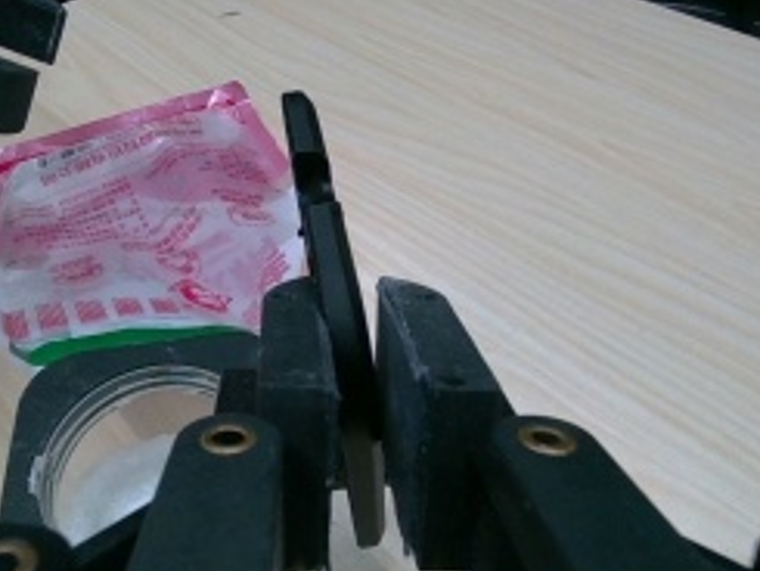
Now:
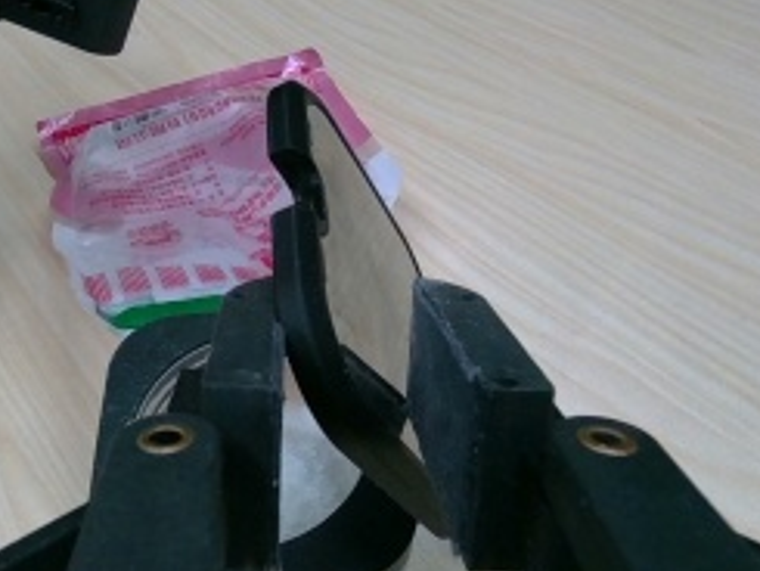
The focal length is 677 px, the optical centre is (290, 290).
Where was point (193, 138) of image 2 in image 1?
[118, 171]
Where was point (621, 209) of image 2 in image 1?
[530, 229]
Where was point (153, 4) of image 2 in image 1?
[83, 39]
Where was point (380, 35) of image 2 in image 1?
[303, 67]
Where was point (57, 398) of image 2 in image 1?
out of view
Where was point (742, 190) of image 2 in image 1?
[641, 208]
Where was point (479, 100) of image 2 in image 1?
[397, 128]
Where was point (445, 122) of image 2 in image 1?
[365, 150]
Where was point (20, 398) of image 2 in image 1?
out of view
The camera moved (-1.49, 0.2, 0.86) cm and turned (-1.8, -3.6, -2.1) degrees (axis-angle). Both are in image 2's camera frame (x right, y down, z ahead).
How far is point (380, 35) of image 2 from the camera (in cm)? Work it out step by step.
In image 1: (303, 67)
Lens distortion: small
Corrected for the turn = (303, 67) rotated by (1.8, 3.6, 2.1) degrees = (355, 44)
Shift in x = 355 − 380 = -25 px
Pixels from centre = 355 − 290 = 65 px
Depth = (focal length × move right − pixels from centre × move ahead) / shift = (677 × (-1.49) − 65 × 0.86) / (-25) = (-1008.73 − 55.9) / (-25) = -1064.63 / (-25) = 42.6 cm
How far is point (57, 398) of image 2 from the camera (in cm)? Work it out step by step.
In image 1: out of view, so can't triangulate
Depth ≈ 26.8 cm
